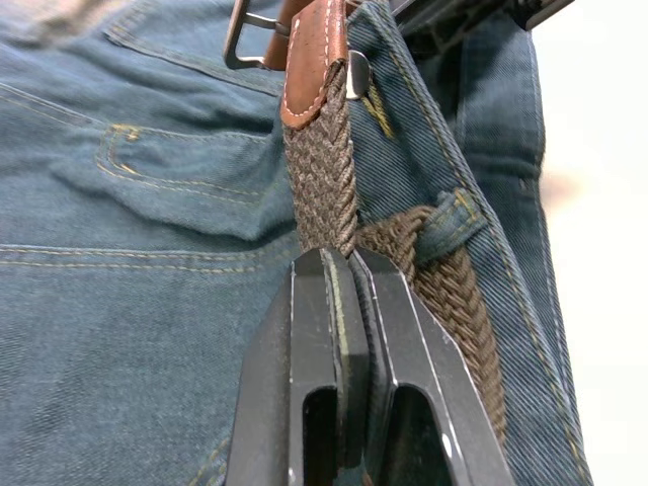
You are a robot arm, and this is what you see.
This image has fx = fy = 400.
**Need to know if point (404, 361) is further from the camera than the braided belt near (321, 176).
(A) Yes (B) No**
(B)

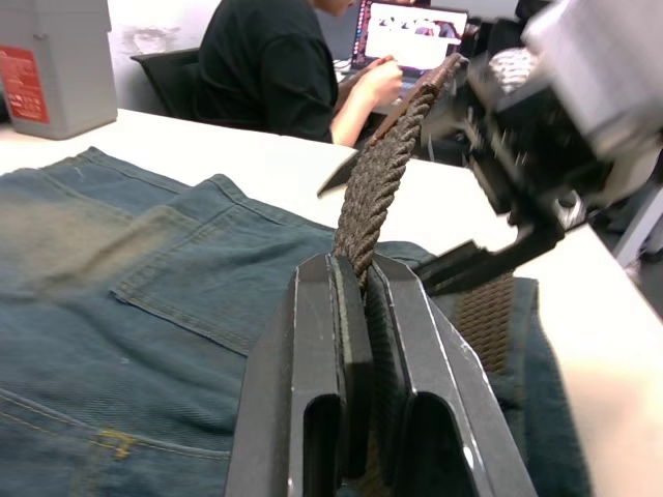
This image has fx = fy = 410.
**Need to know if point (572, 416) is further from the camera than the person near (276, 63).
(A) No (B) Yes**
(A)

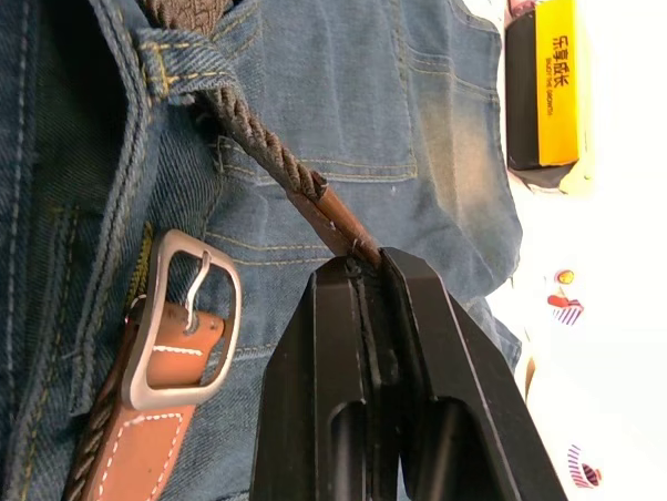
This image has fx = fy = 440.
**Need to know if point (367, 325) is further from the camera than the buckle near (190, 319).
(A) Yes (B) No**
(B)

